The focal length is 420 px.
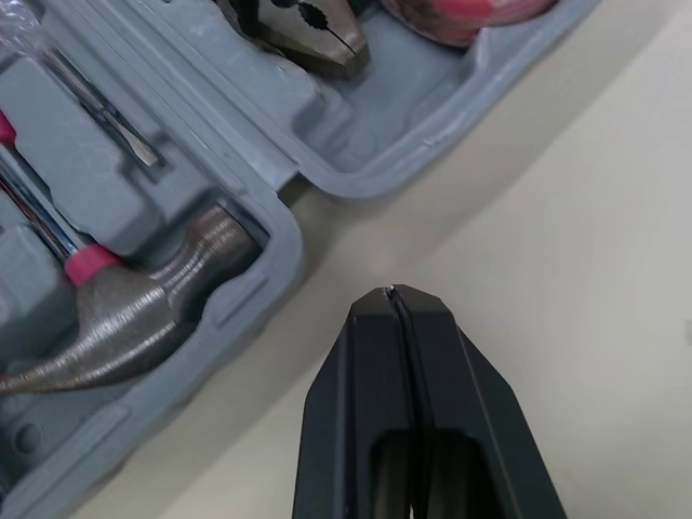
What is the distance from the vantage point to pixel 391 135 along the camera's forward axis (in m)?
0.11

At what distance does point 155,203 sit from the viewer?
112 millimetres

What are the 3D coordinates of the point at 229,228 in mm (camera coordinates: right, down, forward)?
(-29, -8, 104)

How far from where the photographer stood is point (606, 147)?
119 millimetres

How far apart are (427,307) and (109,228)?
0.274 feet

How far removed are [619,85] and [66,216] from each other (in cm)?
15.7

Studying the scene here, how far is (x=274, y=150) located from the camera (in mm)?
108

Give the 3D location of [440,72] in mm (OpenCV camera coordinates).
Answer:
(25, -52, 117)

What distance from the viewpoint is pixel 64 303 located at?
0.354 ft

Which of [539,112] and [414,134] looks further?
[539,112]

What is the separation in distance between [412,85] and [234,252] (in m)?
0.07

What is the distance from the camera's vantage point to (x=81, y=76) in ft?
0.40

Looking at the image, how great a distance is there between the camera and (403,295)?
8.9cm

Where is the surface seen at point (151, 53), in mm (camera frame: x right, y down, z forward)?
(-54, -57, 116)

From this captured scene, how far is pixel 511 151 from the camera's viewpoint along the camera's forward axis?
120mm

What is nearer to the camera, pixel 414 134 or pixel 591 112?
pixel 414 134

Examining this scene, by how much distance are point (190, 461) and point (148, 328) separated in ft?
0.12

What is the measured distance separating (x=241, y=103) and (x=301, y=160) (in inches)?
0.93

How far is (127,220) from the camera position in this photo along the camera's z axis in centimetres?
10.9

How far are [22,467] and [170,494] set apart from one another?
3.7 centimetres
